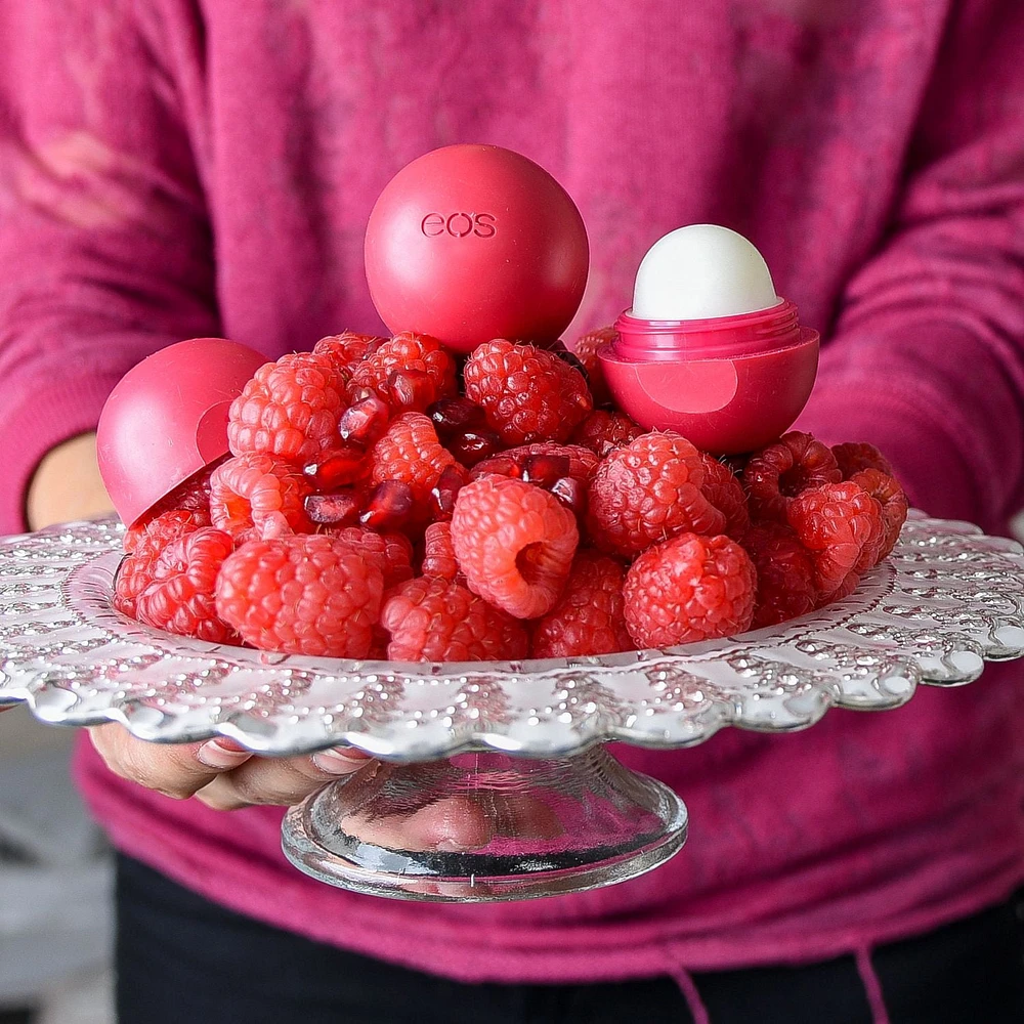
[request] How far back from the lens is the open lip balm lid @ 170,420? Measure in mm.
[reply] It's roughly 334 mm from the lens.
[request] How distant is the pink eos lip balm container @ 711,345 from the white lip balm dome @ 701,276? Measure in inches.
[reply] Around 0.5 in.
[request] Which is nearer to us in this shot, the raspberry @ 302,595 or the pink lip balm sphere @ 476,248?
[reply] the raspberry
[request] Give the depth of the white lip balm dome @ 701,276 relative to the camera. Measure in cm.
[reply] 32.5 cm or so.
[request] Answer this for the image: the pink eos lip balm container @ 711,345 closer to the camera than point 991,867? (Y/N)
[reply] Y
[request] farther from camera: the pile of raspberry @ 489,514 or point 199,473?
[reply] Point 199,473 lies farther out.
